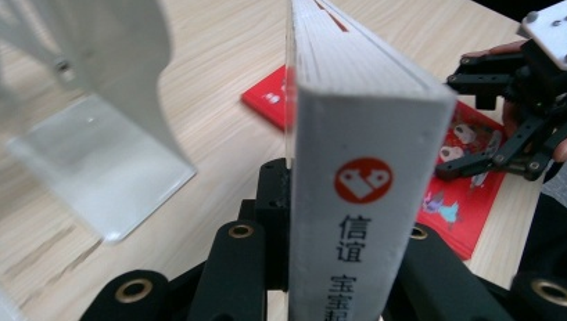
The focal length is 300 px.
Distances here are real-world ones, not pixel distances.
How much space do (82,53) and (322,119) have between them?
0.275 m

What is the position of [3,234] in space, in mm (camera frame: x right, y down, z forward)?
(-197, 52, 209)

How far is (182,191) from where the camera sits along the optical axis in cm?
24.6

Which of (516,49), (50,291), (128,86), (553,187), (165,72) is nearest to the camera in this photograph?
(50,291)

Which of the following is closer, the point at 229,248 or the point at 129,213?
the point at 229,248

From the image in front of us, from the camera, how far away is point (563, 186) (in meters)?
1.217

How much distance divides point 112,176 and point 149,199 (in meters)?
0.038

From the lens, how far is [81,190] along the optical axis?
0.233m

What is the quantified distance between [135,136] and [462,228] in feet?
0.957

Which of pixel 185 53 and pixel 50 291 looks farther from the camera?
pixel 185 53

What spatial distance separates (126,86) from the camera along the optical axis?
0.228 meters

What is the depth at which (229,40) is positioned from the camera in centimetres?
36.1

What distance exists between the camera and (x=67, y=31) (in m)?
0.224

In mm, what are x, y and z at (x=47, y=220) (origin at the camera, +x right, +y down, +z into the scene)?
(-173, 44, 218)

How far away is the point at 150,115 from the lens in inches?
9.29

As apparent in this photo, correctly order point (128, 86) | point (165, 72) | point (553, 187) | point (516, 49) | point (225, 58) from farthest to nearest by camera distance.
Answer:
1. point (553, 187)
2. point (225, 58)
3. point (165, 72)
4. point (516, 49)
5. point (128, 86)

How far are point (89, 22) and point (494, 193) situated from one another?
0.351m

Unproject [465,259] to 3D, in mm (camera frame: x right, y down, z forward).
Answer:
(143, 78, 235)

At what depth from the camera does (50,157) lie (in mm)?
245

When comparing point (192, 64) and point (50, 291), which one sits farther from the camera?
point (192, 64)

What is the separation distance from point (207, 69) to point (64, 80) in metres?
0.131

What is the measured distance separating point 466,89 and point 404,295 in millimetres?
284

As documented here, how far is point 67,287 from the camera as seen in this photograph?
0.197 meters
